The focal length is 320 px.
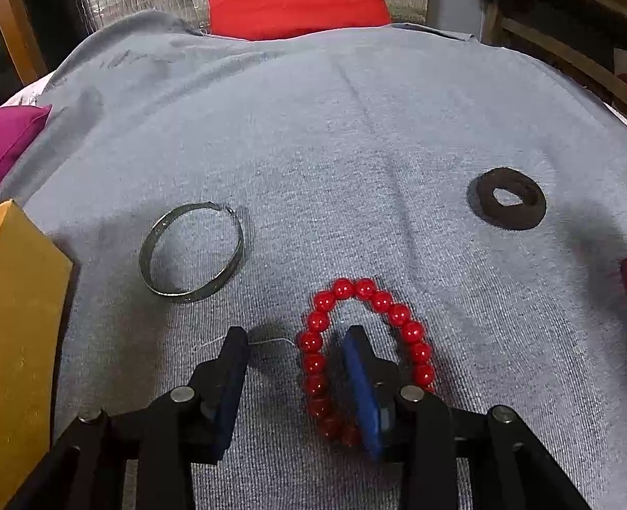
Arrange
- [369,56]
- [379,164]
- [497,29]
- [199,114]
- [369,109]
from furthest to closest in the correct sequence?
[497,29] → [369,56] → [199,114] → [369,109] → [379,164]

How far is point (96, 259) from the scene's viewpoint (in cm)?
16.3

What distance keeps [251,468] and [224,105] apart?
28.3 centimetres

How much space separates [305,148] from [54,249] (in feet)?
0.561

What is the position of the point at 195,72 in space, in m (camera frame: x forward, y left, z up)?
(0.328, 0.146, 0.232)

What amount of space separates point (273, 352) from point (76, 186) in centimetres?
23.7

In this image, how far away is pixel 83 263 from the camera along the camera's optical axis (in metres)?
0.163

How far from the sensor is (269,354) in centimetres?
12.2

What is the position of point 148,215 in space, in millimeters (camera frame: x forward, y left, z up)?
(179, 105, 26)

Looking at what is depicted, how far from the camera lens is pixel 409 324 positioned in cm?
11.7

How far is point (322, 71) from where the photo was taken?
29.2 cm

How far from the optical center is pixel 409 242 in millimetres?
145

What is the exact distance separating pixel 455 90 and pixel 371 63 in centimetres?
10.6

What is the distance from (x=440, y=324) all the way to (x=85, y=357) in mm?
172

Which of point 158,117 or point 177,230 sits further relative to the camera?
point 158,117

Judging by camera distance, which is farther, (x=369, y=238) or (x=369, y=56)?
(x=369, y=56)

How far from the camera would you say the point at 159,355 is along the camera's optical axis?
0.412 feet

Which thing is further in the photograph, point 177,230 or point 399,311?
point 177,230

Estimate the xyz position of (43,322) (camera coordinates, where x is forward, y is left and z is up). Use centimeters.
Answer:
(11.5, 14.0, -3.6)

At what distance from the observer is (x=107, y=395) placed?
0.113m

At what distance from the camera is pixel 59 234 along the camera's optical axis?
18.1 centimetres

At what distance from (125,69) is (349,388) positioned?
1.514 feet

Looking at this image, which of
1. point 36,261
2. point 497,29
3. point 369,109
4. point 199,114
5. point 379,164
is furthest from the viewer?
point 497,29
